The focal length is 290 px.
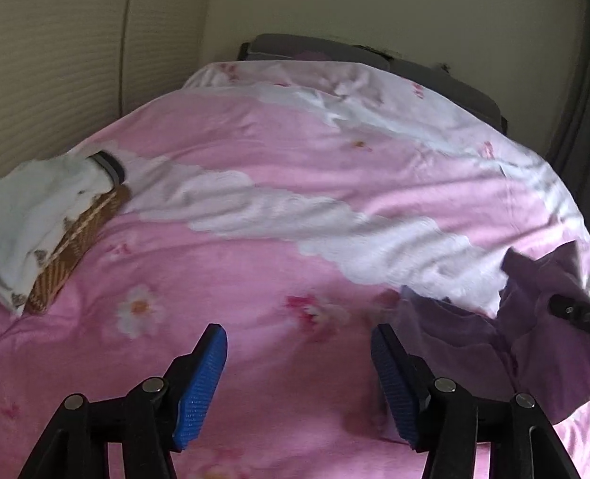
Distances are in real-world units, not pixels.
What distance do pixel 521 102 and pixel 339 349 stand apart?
2.524 meters

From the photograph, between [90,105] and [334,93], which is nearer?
[334,93]

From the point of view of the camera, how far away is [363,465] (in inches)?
7.03

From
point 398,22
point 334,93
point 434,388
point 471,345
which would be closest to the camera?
point 434,388

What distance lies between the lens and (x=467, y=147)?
633 mm

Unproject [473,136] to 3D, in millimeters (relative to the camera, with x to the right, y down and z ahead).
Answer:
(484, -288, 653)

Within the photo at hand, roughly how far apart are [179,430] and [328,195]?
1.344 feet

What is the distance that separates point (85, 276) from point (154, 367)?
0.568 ft

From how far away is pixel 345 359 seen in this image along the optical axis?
26.3 centimetres

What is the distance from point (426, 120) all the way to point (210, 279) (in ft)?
2.178

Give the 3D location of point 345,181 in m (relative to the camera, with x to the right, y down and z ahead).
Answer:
(0.084, -0.097, 0.480)

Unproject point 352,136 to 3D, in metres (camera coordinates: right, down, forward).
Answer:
(0.122, -0.224, 0.595)

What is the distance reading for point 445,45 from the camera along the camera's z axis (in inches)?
61.40

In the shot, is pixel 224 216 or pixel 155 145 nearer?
pixel 224 216

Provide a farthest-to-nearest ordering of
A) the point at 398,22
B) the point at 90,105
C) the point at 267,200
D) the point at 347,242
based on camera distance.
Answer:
1. the point at 398,22
2. the point at 90,105
3. the point at 267,200
4. the point at 347,242

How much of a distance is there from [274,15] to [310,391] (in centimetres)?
226.1

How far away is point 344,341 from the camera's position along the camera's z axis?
0.280 m

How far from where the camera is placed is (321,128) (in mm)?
595

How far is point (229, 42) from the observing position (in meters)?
1.792

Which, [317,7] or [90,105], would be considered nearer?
[90,105]

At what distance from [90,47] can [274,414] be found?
1517 millimetres

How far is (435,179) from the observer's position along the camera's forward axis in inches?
20.60

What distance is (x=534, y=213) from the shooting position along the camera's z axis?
50.9cm
